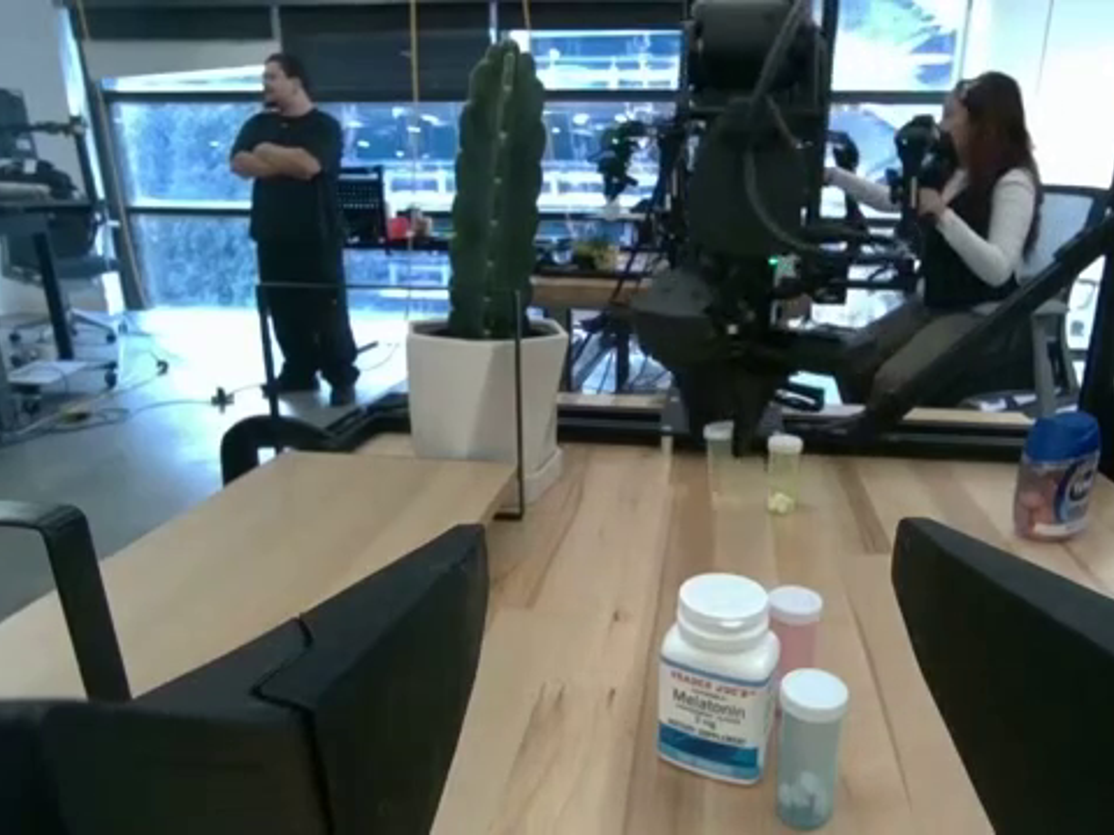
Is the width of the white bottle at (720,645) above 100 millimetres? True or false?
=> False.
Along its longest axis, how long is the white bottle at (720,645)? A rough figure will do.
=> Maybe 9 centimetres.
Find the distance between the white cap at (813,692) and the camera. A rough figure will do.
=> 30 centimetres.
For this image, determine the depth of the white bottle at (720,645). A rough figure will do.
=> Somewhere near 31 centimetres.
